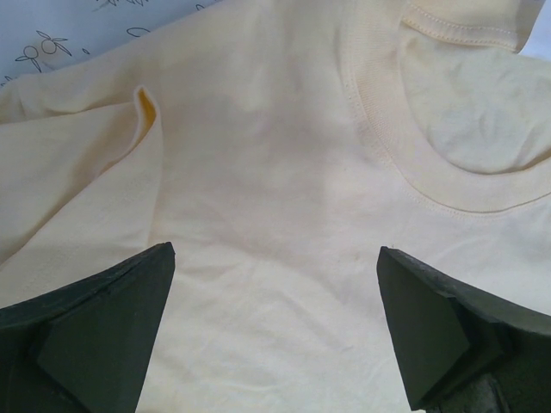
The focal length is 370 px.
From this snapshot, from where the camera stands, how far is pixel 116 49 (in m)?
0.186

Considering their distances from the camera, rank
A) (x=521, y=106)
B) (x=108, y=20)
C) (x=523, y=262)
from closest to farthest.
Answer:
(x=108, y=20) → (x=521, y=106) → (x=523, y=262)

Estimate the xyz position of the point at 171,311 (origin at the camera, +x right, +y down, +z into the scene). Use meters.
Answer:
(-0.063, 0.064, 0.223)

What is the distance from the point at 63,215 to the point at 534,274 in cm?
30.2

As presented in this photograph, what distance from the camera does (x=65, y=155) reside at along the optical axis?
0.629ft

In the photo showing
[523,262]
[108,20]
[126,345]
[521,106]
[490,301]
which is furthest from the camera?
[523,262]

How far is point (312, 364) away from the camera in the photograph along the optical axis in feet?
0.804

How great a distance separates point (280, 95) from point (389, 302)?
123 millimetres

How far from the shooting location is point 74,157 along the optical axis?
193 mm

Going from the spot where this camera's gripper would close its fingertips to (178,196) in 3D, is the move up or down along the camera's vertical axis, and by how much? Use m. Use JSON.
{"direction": "up", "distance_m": 0.026}

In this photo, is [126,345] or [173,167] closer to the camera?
[126,345]

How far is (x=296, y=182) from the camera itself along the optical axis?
0.215 metres

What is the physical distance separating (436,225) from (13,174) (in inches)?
9.59

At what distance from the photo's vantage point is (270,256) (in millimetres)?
223

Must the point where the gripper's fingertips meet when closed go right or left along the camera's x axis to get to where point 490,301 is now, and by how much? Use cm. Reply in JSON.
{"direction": "right", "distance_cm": 5.2}

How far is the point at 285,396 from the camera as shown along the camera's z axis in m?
0.248

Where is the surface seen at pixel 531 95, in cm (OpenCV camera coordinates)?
(15.6, -6.8, 22.2)

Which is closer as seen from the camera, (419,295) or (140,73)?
(419,295)

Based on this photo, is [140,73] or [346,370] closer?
[140,73]

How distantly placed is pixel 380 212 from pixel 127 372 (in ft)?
0.544

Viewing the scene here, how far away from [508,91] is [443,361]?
195 millimetres

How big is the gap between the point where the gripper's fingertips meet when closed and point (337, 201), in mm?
85

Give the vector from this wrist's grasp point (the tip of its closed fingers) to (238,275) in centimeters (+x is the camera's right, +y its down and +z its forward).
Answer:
(-2.1, 2.1, 7.4)

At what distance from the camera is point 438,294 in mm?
93

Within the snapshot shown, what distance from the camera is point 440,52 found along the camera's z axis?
20.9 cm

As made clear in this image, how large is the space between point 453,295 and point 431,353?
18mm

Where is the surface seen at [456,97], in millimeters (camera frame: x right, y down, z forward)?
(107, -64, 216)
